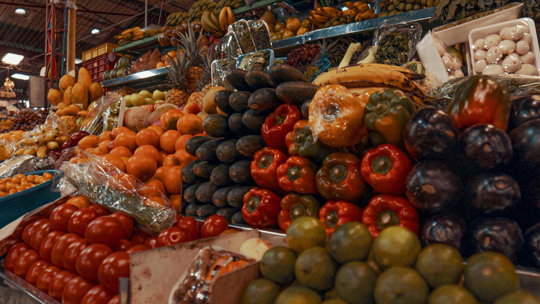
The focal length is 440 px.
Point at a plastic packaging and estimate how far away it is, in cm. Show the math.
Pixel: (113, 189)
Edge pixels: (57, 161), (174, 221)
Apparent size = √((174 - 57)² + (221 - 161)²) = 131 px
True size ≈ 30.5 cm
Distance from the camera = focal length × true size / apparent size = 440 × 30.5 / 131 = 102.4 cm
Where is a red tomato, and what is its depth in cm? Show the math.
Pixel: (114, 270)
Edge pixels: (105, 287), (124, 252)
Apparent size = √((124 - 105)² + (287 - 252)²) = 40 px
True size ≈ 6.8 cm
Distance from the camera = focal length × true size / apparent size = 440 × 6.8 / 40 = 74.8 cm
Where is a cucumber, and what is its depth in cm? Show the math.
Pixel: (296, 91)
Edge pixels: (275, 93), (318, 89)
Apparent size = √((318 - 275)² + (93 - 89)²) = 43 px
True size ≈ 8.3 cm
Distance from the camera = focal length × true size / apparent size = 440 × 8.3 / 43 = 84.9 cm
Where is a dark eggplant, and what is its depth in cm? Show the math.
Pixel: (432, 186)
Edge pixels: (407, 178), (460, 196)
Apparent size = √((460 - 407)² + (196 - 178)²) = 56 px
True size ≈ 8.0 cm
Distance from the camera = focal length × true size / apparent size = 440 × 8.0 / 56 = 62.9 cm
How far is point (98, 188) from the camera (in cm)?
101.0
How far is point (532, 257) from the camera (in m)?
0.577
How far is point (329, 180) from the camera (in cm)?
76.1
